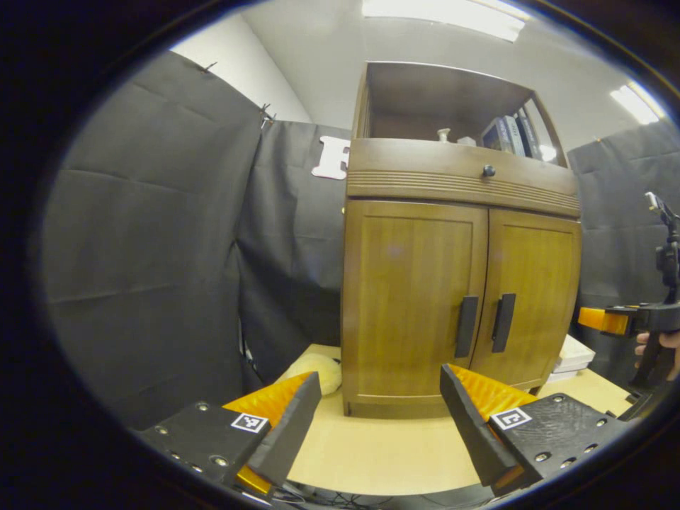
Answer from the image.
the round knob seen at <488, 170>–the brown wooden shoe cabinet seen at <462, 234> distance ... 7.1 inches
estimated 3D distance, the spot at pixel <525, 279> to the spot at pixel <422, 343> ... 11.4 inches
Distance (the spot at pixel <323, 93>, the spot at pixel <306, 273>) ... 71.5 inches
